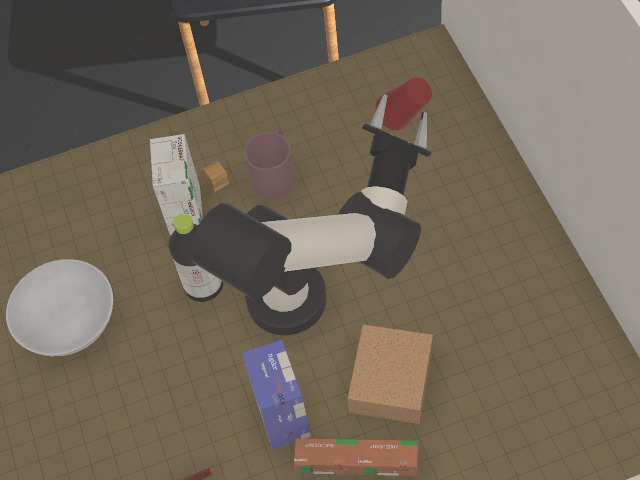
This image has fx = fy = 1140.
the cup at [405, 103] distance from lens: 1.95 m.
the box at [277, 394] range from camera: 1.70 m.
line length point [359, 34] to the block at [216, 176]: 1.52 m.
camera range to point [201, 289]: 1.94 m.
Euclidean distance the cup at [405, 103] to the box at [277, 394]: 0.57 m.
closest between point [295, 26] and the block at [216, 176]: The block at [216, 176].
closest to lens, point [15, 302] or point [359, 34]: Point [15, 302].
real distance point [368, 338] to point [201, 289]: 0.30 m.
